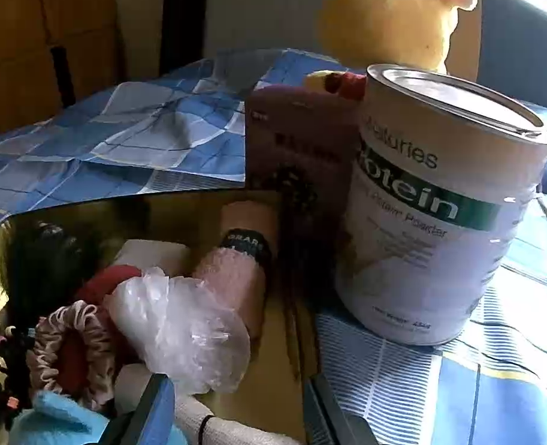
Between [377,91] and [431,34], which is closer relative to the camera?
[377,91]

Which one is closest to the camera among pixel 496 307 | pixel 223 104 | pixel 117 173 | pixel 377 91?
pixel 377 91

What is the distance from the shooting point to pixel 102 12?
1.151 metres

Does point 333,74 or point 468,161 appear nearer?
point 468,161

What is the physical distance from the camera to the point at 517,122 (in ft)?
0.575

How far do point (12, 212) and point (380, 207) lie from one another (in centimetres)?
43.4

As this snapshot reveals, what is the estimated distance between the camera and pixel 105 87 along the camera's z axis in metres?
1.269

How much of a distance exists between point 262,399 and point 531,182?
8.05 inches

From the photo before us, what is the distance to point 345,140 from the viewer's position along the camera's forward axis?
0.274 metres

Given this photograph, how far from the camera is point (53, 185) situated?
0.434 metres

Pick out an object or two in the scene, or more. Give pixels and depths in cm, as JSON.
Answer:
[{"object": "yellow giraffe", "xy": [396, 16], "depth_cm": 22.5}, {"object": "white tin", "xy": [438, 220], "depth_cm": 18.8}]

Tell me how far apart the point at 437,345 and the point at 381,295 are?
65mm

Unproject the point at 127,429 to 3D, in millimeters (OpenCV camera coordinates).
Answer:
(-39, 54, 81)

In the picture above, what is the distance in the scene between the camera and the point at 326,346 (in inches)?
9.18

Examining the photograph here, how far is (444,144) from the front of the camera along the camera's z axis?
0.168 m

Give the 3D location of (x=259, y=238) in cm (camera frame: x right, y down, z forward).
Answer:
(-1.0, 1.2, 26.9)

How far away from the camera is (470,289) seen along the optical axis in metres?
0.213

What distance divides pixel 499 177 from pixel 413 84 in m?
0.076
